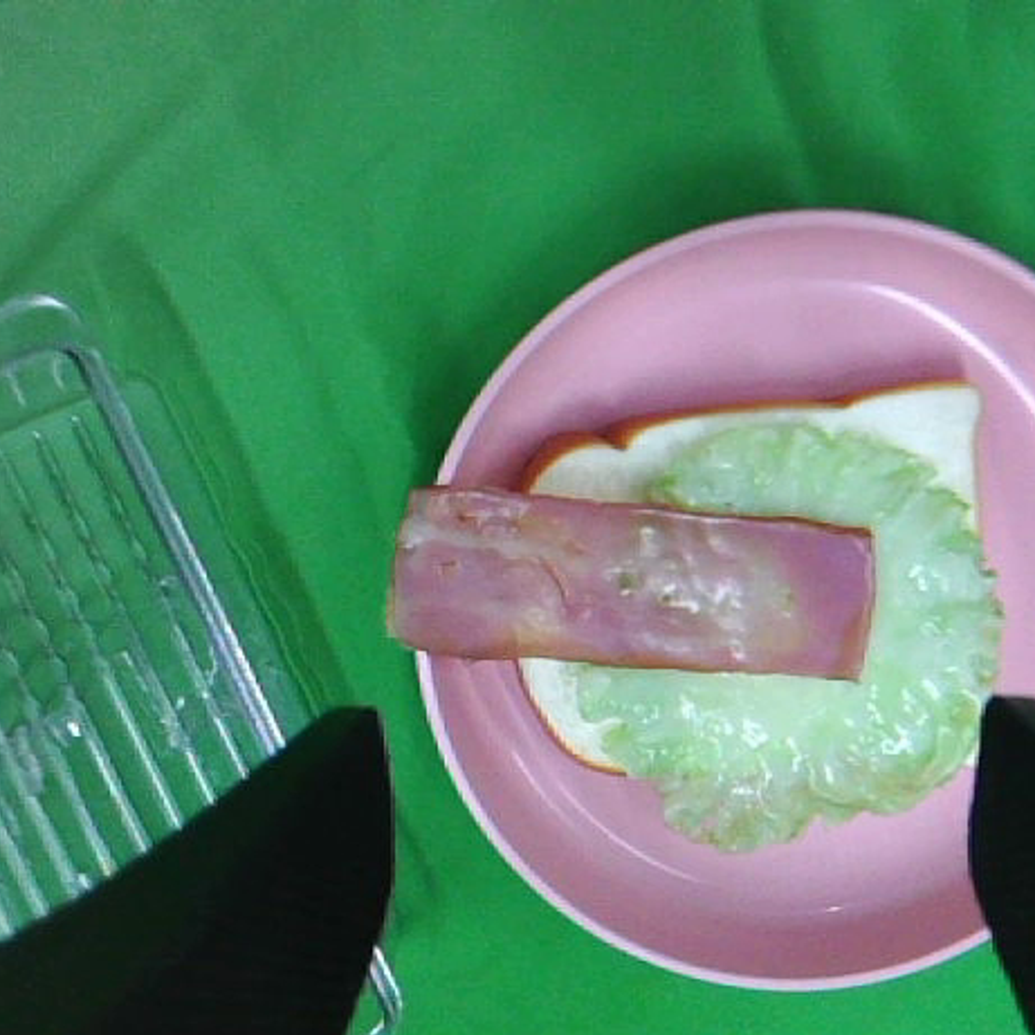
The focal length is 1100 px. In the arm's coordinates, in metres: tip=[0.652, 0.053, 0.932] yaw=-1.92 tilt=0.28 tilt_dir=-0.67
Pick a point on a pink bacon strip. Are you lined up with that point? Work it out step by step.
Pink bacon strip: pixel (506, 573)
Where the gripper would land: (606, 553)
Error right in the image ≈ -0.025 m
Error up in the image ≈ -0.005 m
Image right, in the arm's axes = (cos(yaw), sin(yaw)) = (cos(-1.92), sin(-1.92)) = (-0.342, -0.940)
Image up, in the arm's axes = (-sin(yaw), cos(yaw)) = (0.940, -0.342)
Move = error right * image right + error up * image up = -0.025 * (-0.342, -0.940) + (-0.005) * (0.940, -0.342) = (0.004, 0.025) m
Goal = tip + move = (0.652, 0.053) + (0.004, 0.025) = (0.656, 0.078) m
Length of the move = sqrt(0.004^2 + 0.025^2) = 0.025 m
Lined up (within 0.02 m)? 0.025 >= 0.02, so no
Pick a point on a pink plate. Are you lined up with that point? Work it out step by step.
Pink plate: pixel (780, 304)
Where the gripper would land: (606, 553)
Error right in the image ≈ 0.048 m
Error up in the image ≈ 0.066 m
Image right, in the arm's axes = (cos(yaw), sin(yaw)) = (cos(-1.92), sin(-1.92)) = (-0.342, -0.940)
Image up, in the arm's axes = (-sin(yaw), cos(yaw)) = (0.940, -0.342)
Move = error right * image right + error up * image up = 0.048 * (-0.342, -0.940) + 0.066 * (0.940, -0.342) = (0.046, -0.068) m
Goal = tip + move = (0.652, 0.053) + (0.046, -0.068) = (0.698, -0.015) m
Length of the move = sqrt(0.046^2 + (-0.068)^2) = 0.082 m
Lined up (within 0.02 m)? 0.082 >= 0.02, so no
